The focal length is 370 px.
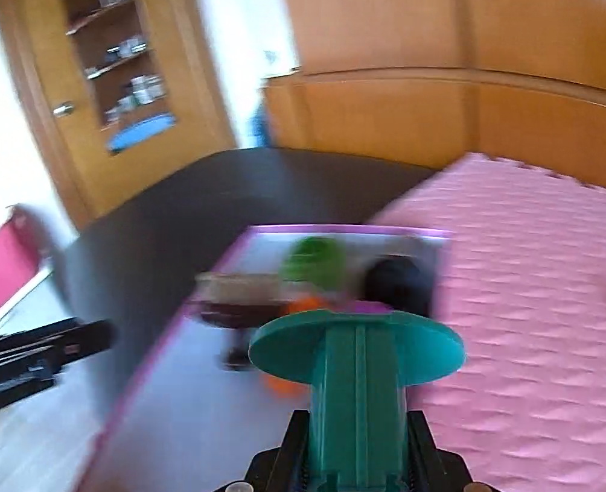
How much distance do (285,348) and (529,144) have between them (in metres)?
0.49

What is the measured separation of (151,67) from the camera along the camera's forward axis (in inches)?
96.27

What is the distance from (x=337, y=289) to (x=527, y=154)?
37.6 centimetres

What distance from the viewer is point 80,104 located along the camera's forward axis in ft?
4.90

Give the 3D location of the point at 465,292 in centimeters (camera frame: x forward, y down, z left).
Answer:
(27.4, 3.4, -12.8)

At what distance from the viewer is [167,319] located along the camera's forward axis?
0.39 m

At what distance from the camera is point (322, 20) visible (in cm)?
60.9

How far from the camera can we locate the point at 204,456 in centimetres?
20.2

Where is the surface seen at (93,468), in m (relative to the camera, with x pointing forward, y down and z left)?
(0.205, 0.148, 0.162)

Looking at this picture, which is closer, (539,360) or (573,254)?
(539,360)

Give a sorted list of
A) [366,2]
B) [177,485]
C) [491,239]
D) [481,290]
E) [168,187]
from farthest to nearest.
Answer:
[168,187] → [366,2] → [491,239] → [481,290] → [177,485]

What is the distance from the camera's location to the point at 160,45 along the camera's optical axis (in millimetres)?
1669

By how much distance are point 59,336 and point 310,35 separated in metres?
0.68

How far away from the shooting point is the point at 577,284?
24.9cm

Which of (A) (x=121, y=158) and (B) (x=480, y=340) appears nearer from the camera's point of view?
(B) (x=480, y=340)

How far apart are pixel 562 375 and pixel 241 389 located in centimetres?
22.0

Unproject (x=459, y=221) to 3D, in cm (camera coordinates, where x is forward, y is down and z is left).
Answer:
(35.9, -3.0, -15.9)

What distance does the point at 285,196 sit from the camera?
602mm

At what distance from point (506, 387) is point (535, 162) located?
0.39 m

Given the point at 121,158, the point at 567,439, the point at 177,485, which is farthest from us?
the point at 121,158

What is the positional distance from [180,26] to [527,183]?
1.94 metres

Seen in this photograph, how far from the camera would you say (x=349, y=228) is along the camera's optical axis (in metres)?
0.34
